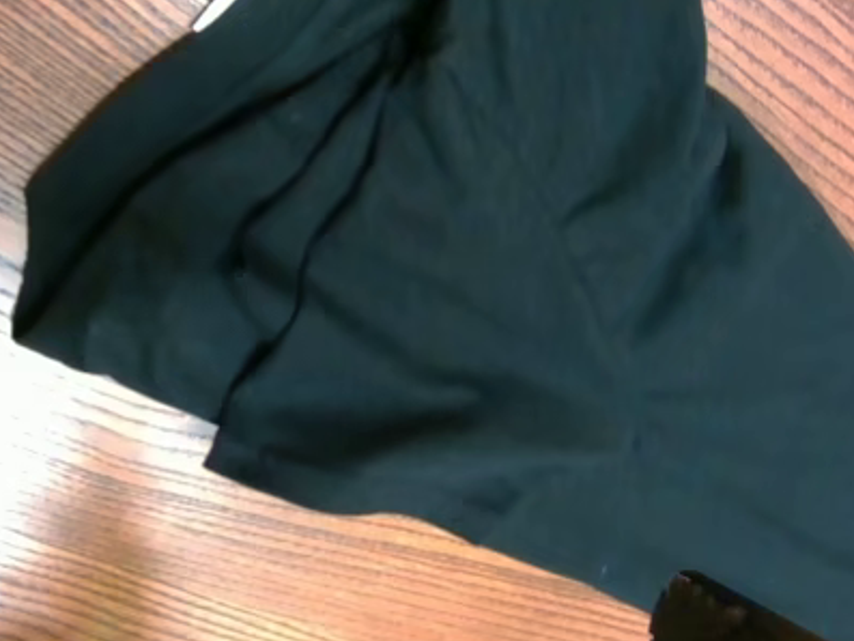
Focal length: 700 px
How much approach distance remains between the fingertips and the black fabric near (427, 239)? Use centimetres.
16.6 centimetres

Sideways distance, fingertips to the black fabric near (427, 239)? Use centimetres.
3.5 centimetres right

